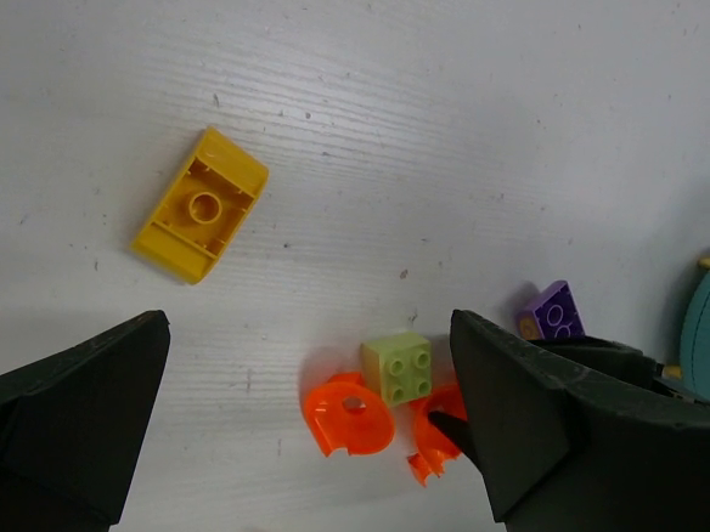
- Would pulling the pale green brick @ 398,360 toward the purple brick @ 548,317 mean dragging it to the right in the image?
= yes
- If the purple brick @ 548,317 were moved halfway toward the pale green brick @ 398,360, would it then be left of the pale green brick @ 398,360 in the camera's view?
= no
